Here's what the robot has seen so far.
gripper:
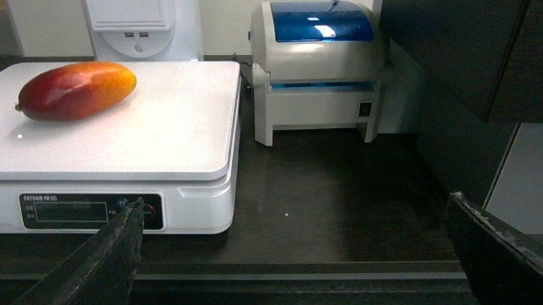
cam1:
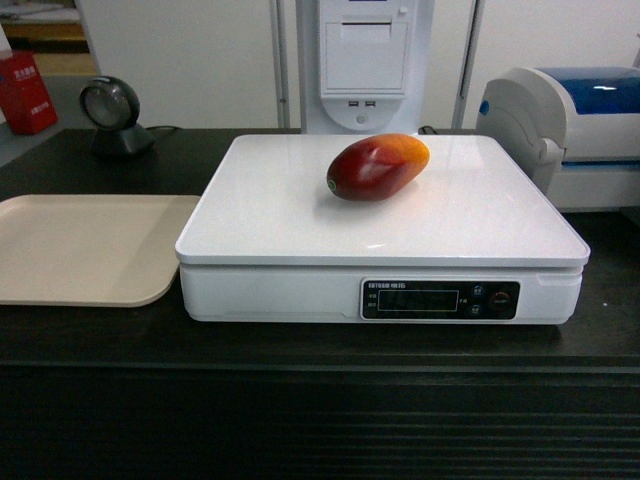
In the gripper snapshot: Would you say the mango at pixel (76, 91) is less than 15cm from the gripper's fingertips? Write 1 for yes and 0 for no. 0
